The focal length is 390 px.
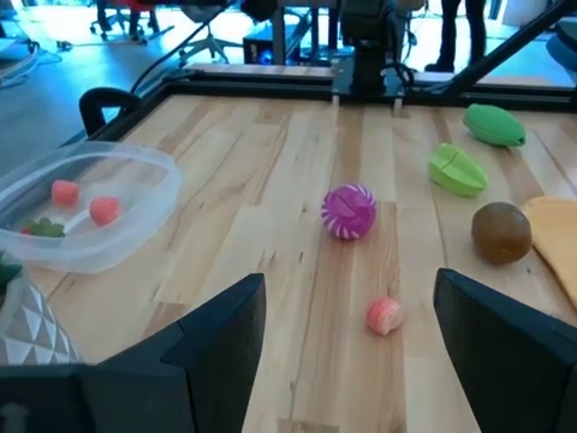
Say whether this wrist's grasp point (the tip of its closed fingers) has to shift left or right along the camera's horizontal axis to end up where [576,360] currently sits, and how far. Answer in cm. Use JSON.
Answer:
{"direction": "right", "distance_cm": 2.7}

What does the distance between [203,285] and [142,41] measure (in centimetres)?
493.1

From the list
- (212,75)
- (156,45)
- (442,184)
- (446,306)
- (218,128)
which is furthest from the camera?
(156,45)

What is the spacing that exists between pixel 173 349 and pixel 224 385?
1.5cm

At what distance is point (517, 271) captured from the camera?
349 millimetres

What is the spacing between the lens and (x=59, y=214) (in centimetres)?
43.4

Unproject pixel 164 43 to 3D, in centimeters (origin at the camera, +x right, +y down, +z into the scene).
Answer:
(-137.0, -190.9, 440.4)

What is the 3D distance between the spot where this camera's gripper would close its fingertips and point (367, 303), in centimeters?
23.3

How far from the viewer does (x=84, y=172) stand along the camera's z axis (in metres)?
0.481

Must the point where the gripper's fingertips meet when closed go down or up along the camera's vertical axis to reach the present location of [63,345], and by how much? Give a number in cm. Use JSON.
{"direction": "down", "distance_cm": 5.0}

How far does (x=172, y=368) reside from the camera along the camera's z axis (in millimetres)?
58

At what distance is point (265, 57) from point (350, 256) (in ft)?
7.930

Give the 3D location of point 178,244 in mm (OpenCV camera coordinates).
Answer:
(-110, 29, 401)

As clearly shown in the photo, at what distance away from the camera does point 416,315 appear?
316 millimetres

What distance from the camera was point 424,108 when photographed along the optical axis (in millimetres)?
655

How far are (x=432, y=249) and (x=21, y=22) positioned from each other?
17.874 ft

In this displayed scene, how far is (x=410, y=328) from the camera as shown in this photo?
1.006 feet

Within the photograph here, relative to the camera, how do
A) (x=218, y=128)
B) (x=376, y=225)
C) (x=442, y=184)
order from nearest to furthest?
(x=376, y=225), (x=442, y=184), (x=218, y=128)

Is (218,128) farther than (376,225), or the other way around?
(218,128)

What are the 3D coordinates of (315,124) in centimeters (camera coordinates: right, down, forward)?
(4.4, -14.5, 61.7)

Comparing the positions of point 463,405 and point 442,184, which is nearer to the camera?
point 463,405

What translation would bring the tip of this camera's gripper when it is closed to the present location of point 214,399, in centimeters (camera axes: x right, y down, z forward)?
(-3.0, 1.2, -4.0)

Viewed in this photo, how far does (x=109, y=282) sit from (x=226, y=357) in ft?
1.076

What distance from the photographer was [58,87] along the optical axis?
344.1 centimetres

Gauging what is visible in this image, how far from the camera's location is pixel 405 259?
0.369 meters

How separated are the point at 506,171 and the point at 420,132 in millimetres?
142

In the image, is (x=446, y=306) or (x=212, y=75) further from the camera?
(x=212, y=75)
